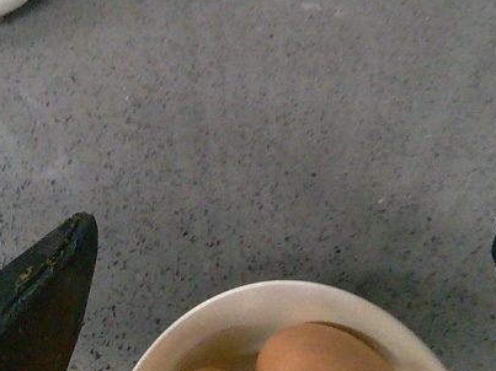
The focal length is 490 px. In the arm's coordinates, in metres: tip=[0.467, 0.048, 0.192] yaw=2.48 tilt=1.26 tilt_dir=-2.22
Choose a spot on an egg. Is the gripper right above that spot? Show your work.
Egg: at (314, 356)
Where the gripper would land: (275, 361)
Offset right in the image ~ 0.013 m
Offset up in the image ~ 0.000 m
Image right, in the arm's axes = (cos(yaw), sin(yaw)) = (cos(2.48), sin(2.48)) = (-0.789, 0.614)
Image up, in the arm's axes = (-sin(yaw), cos(yaw)) = (-0.614, -0.789)
Move = offset right * image right + offset up * image up = 0.013 * (-0.789, 0.614) + 0.000 * (-0.614, -0.789) = (-0.010, 0.008) m
Goal = tip + move = (0.467, 0.048) + (-0.010, 0.008) = (0.457, 0.056) m
Length of the move = sqrt((-0.010)**2 + 0.008**2) = 0.013 m
Lined up (within 0.02 m)? 0.013 < 0.02, so yes
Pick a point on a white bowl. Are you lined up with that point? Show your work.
White bowl: at (224, 332)
Where the gripper would land: (275, 361)
Offset right in the image ~ -0.017 m
Offset up in the image ~ 0.009 m
Image right, in the arm's axes = (cos(yaw), sin(yaw)) = (cos(2.48), sin(2.48)) = (-0.789, 0.614)
Image up, in the arm's axes = (-sin(yaw), cos(yaw)) = (-0.614, -0.789)
Move = offset right * image right + offset up * image up = -0.017 * (-0.789, 0.614) + 0.009 * (-0.614, -0.789) = (0.008, -0.018) m
Goal = tip + move = (0.467, 0.048) + (0.008, -0.018) = (0.475, 0.030) m
Length of the move = sqrt(0.008**2 + (-0.018)**2) = 0.01970 m
Lined up (within 0.02 m)? 0.01970 < 0.02, so yes
